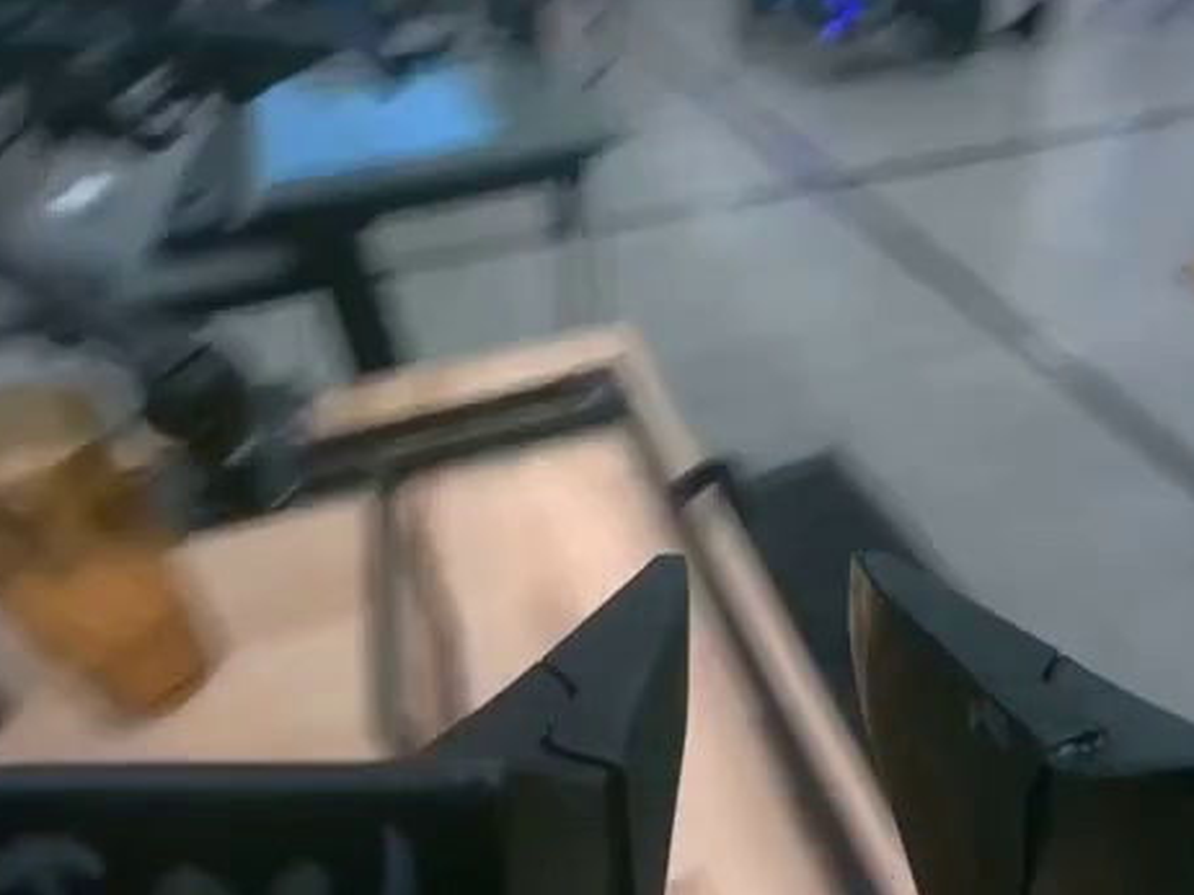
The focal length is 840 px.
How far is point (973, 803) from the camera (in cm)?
7.1
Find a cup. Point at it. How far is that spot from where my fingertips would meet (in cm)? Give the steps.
Where the fingertips would meet: pixel (767, 580), depth ≈ 10.9 cm
Cup: pixel (16, 508), depth ≈ 34.8 cm
Ahead = object depth - fingertip depth = 34.8 - 10.9 = 23.9 cm
Right of the fingertips ≈ -29.2 cm
Down from the fingertips ≈ 1.1 cm
Straight-line distance = √(ahead² + right² + down²) = √(23.9² + (-29.2)² + 1.1²) = 37.7 cm
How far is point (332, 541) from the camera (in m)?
0.511
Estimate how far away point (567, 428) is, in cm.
81.7
